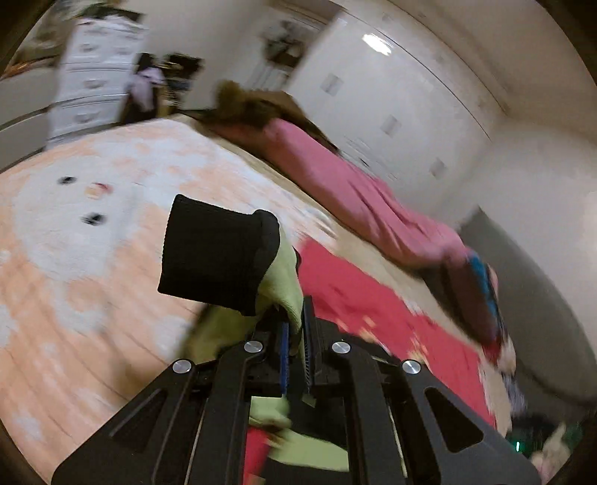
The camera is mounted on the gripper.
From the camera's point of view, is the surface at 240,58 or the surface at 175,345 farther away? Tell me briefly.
Probably the surface at 240,58.

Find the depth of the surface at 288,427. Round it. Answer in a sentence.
The camera is 0.2 meters from the surface at 288,427.

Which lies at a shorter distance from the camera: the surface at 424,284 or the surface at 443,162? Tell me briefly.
The surface at 424,284, it seems.

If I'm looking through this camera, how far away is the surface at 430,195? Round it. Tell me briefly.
Depth: 2.6 meters.

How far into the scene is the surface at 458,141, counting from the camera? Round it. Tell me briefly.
2.1 meters or so.

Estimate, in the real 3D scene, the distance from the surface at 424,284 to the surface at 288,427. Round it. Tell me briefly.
About 0.9 meters.

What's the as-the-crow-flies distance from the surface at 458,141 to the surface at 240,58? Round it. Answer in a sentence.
I'd say 3.1 meters.

